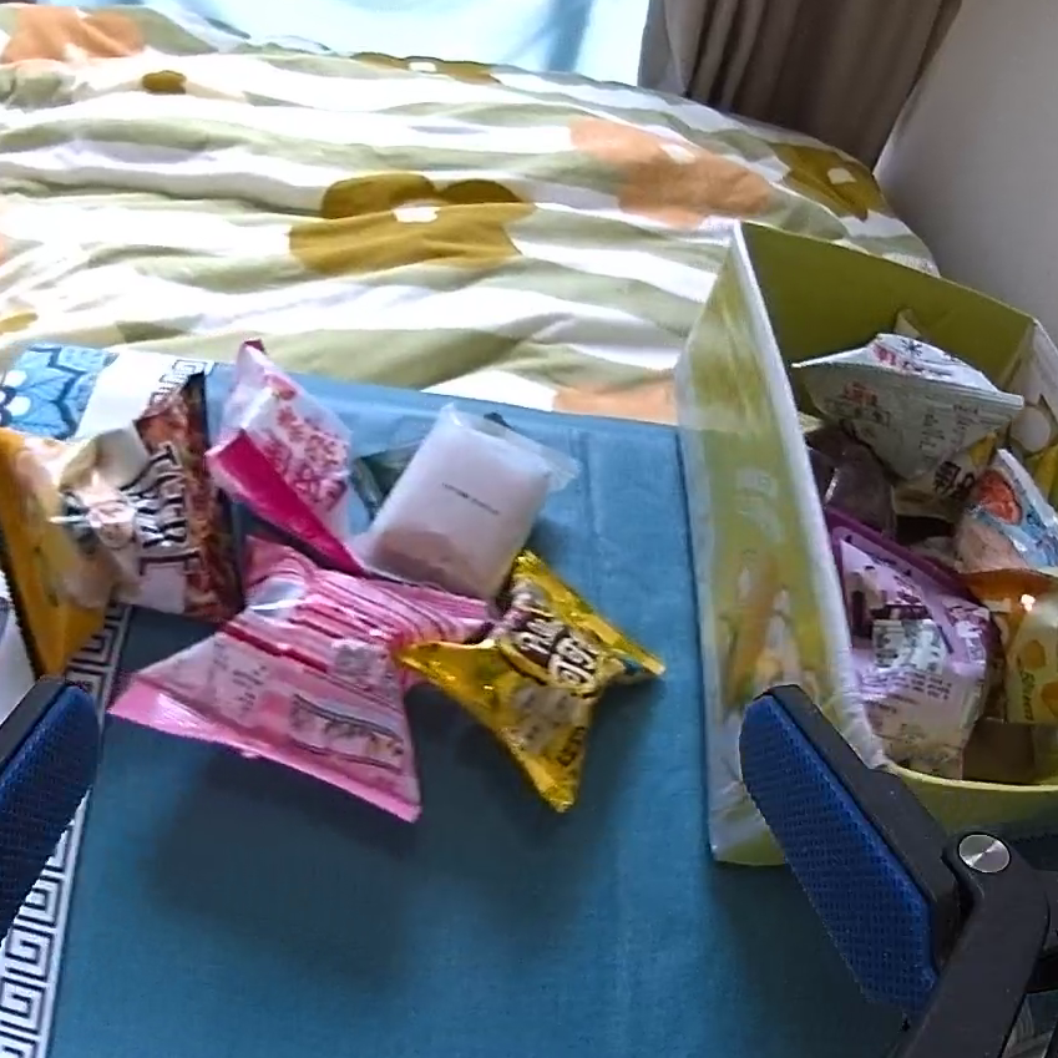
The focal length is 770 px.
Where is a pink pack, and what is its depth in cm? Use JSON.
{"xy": [295, 683], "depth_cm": 28.5}
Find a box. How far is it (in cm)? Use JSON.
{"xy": [794, 300], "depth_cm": 42.8}
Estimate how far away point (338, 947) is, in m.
0.28
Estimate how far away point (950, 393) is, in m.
0.34
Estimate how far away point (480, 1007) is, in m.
0.26
